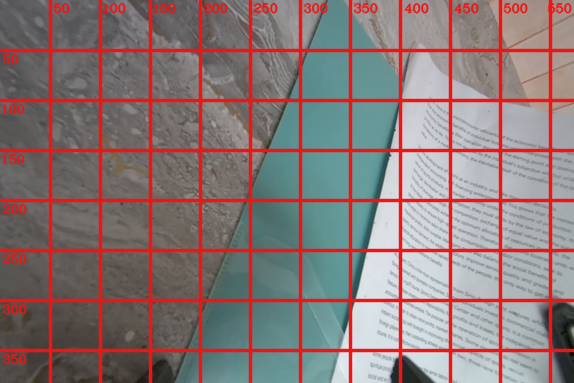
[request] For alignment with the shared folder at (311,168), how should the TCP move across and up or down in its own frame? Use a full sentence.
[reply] Move the gripper 2 centimetres to the right and 5 centimetres up.
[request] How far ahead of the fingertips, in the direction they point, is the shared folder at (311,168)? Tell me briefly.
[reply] 8 centimetres.
